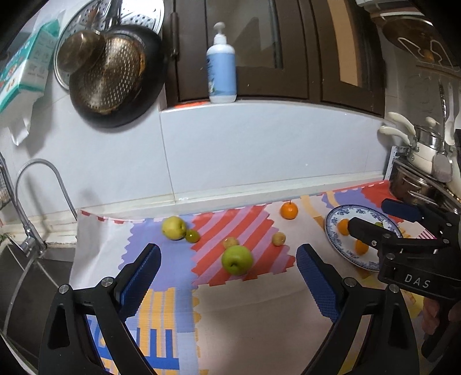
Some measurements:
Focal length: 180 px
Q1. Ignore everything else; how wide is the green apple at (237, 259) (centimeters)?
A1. 4.9 centimeters wide.

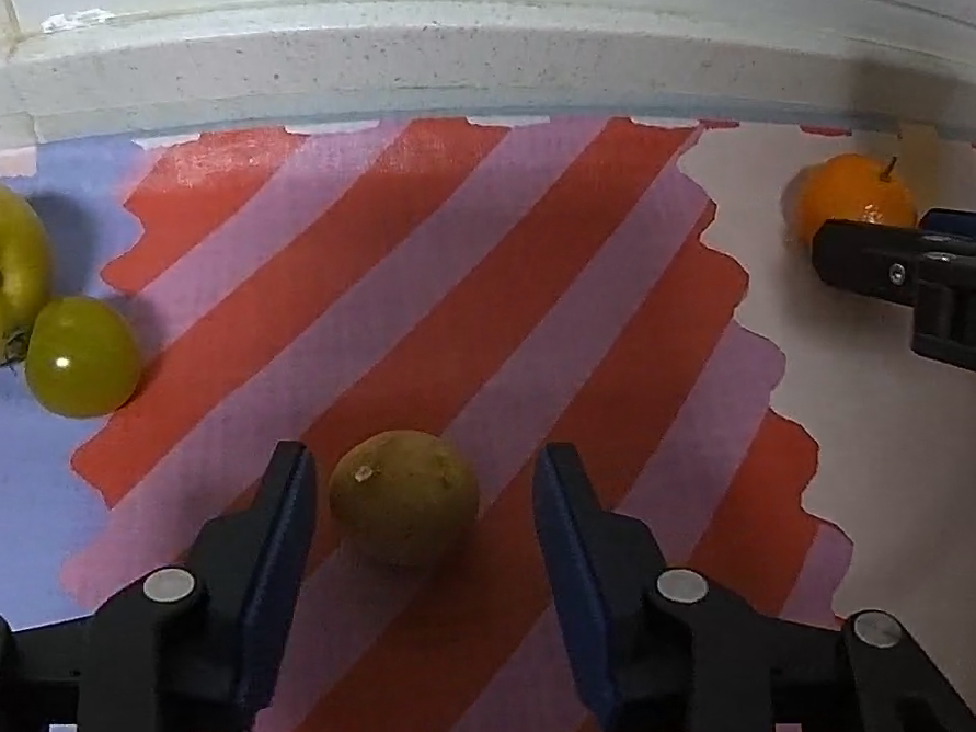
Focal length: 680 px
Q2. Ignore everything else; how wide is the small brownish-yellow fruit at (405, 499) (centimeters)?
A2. 2.8 centimeters wide.

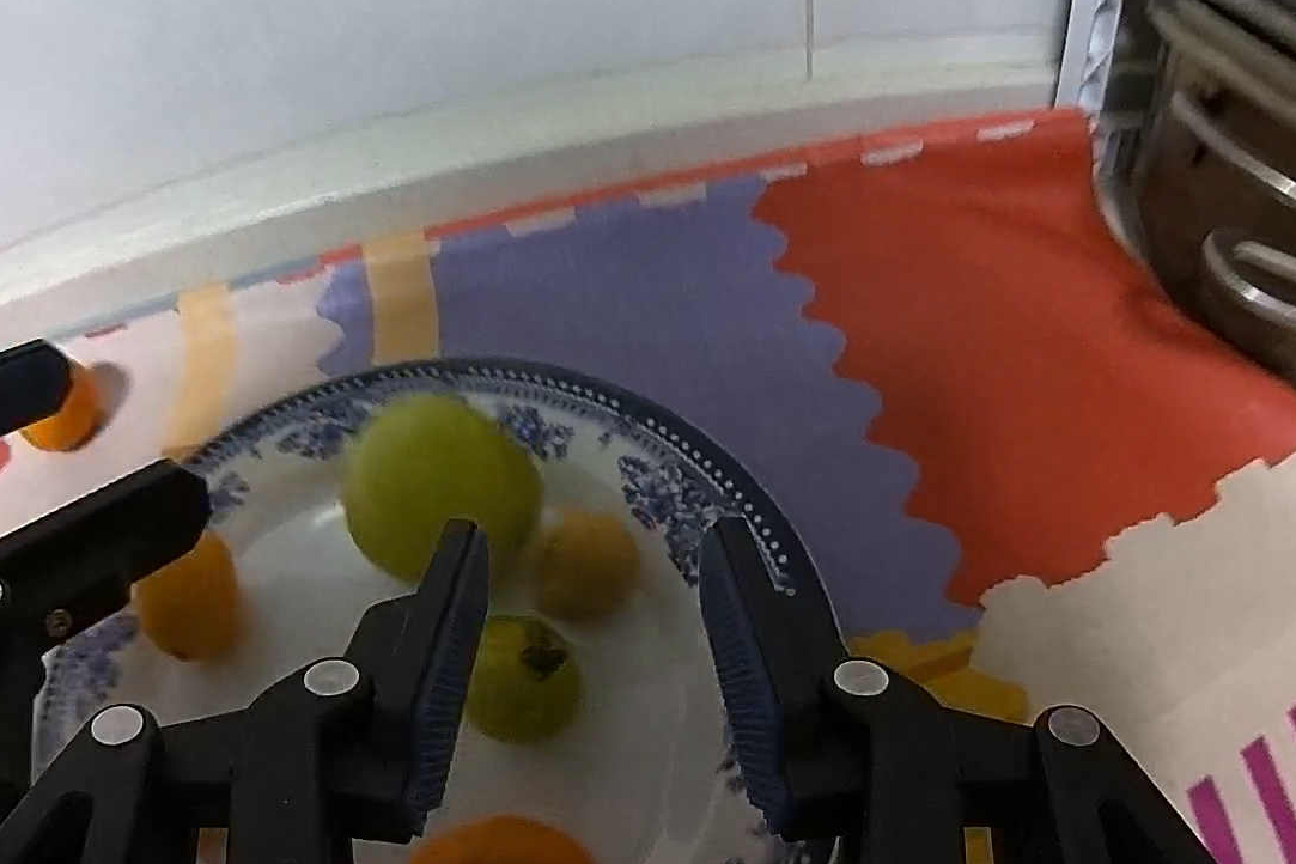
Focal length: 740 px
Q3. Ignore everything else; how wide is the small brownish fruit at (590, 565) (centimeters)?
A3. 2.7 centimeters wide.

